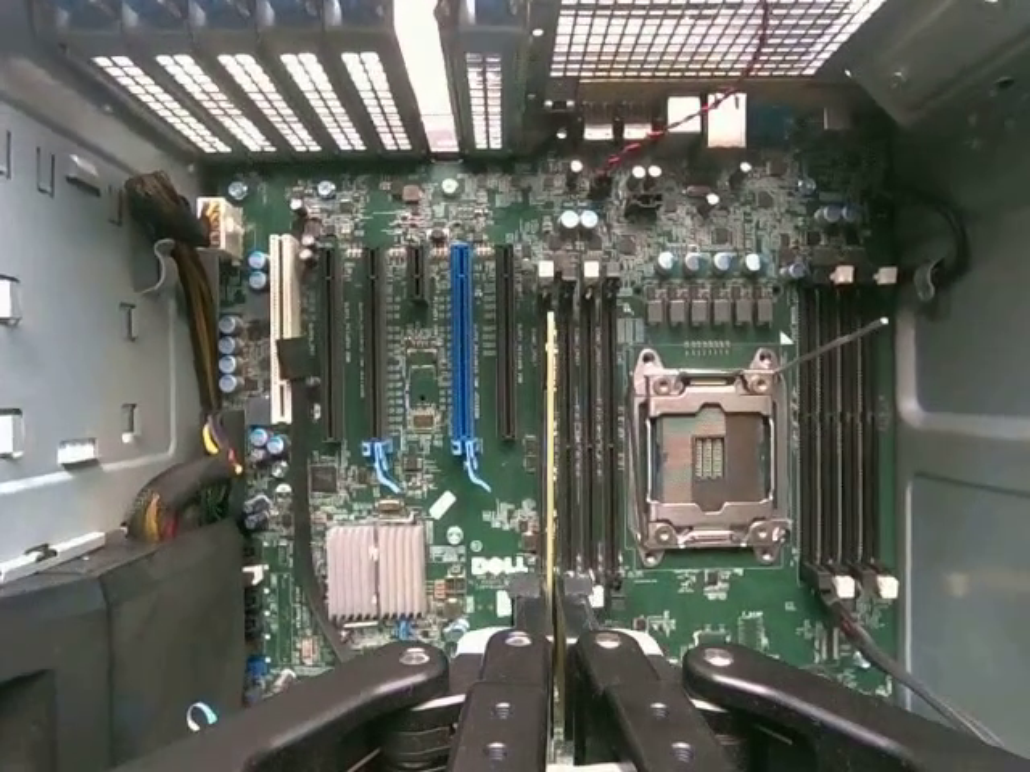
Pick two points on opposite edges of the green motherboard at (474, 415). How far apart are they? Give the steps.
Physical size: about 30.4 cm
Edge pixels: (248, 418), (891, 412)
Apparent size = sqrt((891 - 248)^2 + (418 - 412)^2) = 643 px
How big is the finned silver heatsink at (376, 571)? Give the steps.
Physical size: about 4.4 cm
Edge pixels: (327, 573), (424, 570)
Apparent size = sqrt((424 - 327)^2 + (573 - 570)^2) = 97 px
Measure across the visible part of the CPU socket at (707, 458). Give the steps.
Physical size: about 8.3 cm
Edge pixels: (707, 371), (709, 548)
Apparent size = sqrt((709 - 707)^2 + (548 - 371)^2) = 177 px
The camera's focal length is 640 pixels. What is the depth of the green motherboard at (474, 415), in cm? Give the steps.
Distance from the camera = focal length * physical size / apparent size = 640 * 30.4 / 643 = 30.3 cm
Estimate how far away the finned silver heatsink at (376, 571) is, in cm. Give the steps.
Distance from the camera = focal length * physical size / apparent size = 640 * 4.4 / 97 = 29.0 cm
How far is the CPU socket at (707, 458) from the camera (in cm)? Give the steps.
Distance from the camera = focal length * physical size / apparent size = 640 * 8.3 / 177 = 30.0 cm
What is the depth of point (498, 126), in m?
0.262
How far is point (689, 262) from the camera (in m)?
0.291
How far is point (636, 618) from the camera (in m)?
0.298
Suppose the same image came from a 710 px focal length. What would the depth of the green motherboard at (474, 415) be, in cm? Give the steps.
Distance from the camera = focal length * physical size / apparent size = 710 * 30.4 / 643 = 33.6 cm
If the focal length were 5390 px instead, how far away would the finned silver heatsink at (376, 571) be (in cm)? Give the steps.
Distance from the camera = focal length * physical size / apparent size = 5390 * 4.4 / 97 = 244.5 cm
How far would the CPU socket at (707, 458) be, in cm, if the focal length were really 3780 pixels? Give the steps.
Distance from the camera = focal length * physical size / apparent size = 3780 * 8.3 / 177 = 177.3 cm
